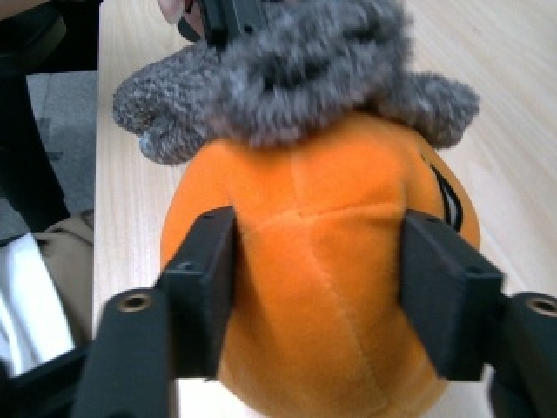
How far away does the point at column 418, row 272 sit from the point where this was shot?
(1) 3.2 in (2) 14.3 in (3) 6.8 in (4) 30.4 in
(1)
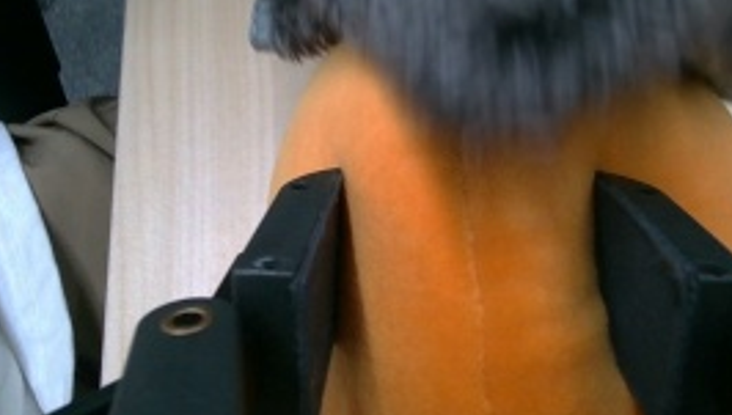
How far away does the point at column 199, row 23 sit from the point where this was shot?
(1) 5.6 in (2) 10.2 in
(2)
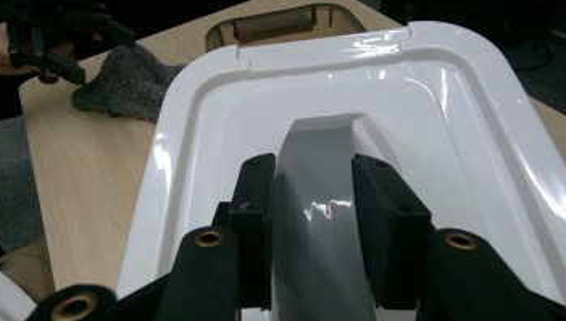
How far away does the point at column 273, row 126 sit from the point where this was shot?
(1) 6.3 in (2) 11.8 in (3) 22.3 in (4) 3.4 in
(1)
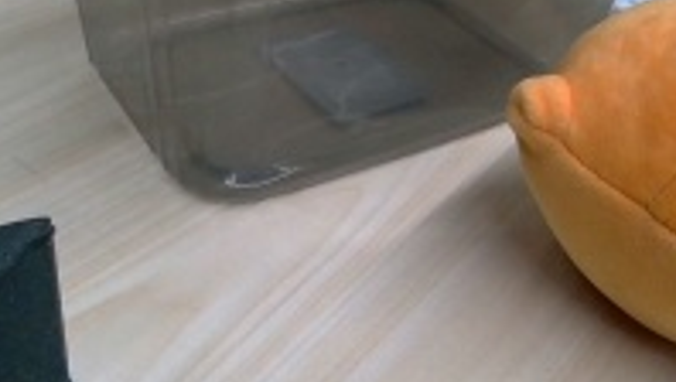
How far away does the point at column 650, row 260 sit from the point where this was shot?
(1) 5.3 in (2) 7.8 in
(2)
